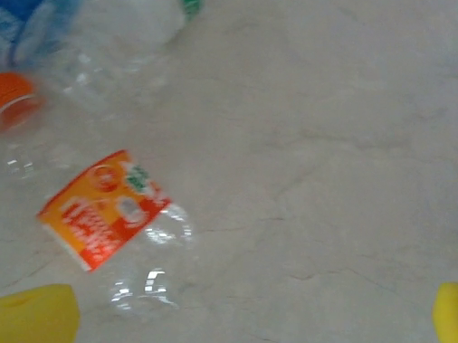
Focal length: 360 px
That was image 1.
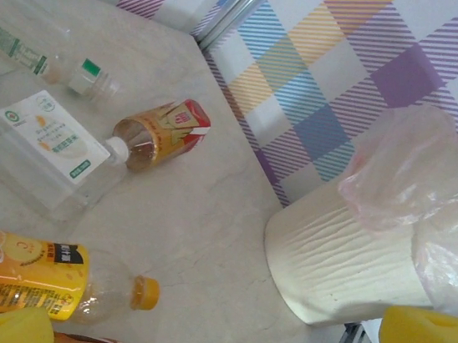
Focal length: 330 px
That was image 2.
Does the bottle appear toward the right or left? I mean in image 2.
left

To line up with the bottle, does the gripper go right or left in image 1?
left

